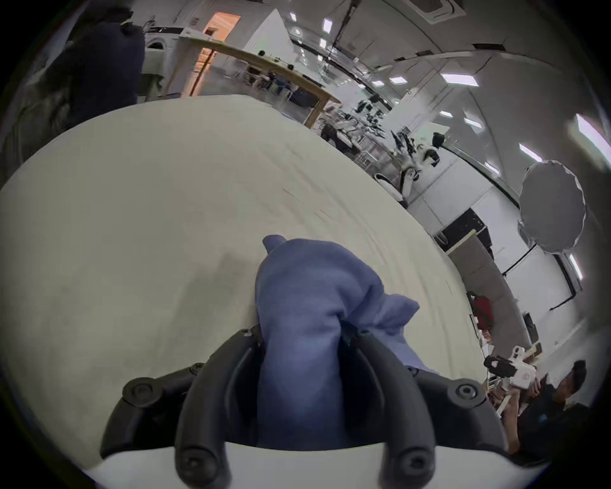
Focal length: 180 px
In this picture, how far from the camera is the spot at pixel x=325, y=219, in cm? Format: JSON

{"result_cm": 30.3}

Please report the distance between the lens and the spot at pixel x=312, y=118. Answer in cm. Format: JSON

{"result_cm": 141.4}

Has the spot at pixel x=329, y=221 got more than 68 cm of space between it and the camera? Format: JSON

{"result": false}

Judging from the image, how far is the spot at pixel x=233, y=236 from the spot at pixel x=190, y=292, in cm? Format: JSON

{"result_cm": 7.3}

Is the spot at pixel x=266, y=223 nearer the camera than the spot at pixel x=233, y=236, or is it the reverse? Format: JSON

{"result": "spot at pixel x=233, y=236"}

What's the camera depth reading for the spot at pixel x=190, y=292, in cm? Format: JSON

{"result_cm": 12.3}

